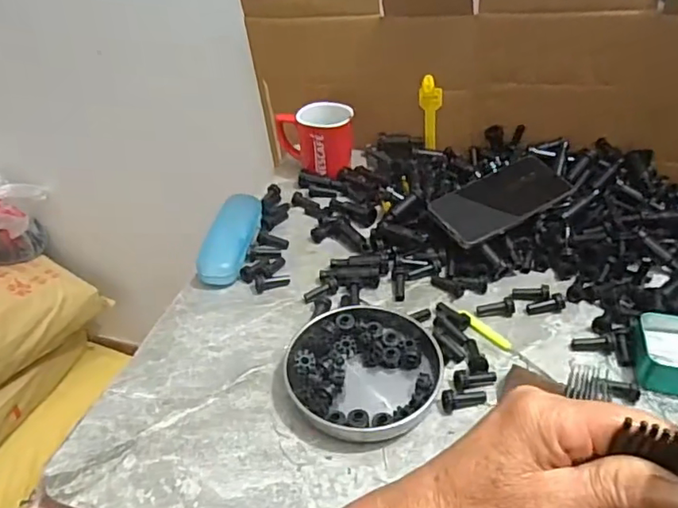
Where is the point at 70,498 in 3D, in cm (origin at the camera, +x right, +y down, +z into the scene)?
(-21.2, 19.3, 44.6)

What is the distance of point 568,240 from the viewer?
640mm

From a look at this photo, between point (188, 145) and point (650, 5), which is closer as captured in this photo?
point (650, 5)

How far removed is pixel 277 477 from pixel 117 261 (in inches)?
47.54

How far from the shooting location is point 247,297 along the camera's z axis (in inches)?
24.37

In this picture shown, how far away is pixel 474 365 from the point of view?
532 mm

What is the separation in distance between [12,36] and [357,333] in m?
1.25

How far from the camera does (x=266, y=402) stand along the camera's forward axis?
51.3 cm

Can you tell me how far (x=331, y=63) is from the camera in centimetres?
81.4

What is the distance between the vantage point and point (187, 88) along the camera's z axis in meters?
1.50

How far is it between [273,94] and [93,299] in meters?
0.67

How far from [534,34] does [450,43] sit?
0.342 ft

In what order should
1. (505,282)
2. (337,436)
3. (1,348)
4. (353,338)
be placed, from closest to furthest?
(337,436)
(353,338)
(505,282)
(1,348)

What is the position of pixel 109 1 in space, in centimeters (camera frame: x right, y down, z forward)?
(-53.8, -59.0, 132.3)

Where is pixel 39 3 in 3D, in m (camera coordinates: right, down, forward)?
(-0.679, -0.568, 1.281)

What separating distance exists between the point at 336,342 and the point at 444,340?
0.346 ft

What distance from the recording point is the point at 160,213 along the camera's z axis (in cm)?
156.5

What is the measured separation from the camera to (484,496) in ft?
0.78

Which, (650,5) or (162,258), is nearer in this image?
(650,5)

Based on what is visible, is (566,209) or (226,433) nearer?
(226,433)

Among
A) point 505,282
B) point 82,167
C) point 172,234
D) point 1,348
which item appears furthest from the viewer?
point 172,234

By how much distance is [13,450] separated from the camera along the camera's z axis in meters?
1.16

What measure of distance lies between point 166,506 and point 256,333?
18.9cm
